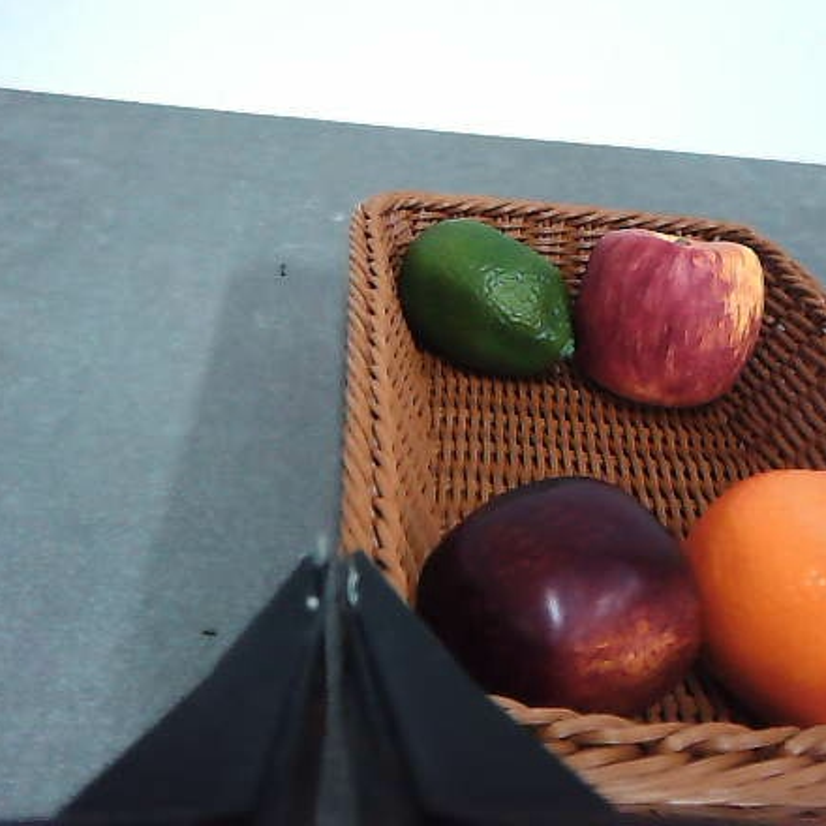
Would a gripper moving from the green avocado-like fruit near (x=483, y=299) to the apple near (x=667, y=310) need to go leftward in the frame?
no
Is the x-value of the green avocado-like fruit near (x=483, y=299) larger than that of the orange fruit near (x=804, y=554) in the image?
no
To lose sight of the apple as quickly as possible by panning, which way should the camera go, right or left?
left
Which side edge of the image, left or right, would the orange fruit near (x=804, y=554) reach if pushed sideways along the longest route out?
left
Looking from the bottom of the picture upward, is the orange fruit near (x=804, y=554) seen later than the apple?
no
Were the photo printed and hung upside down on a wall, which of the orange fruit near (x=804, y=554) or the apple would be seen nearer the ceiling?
the orange fruit
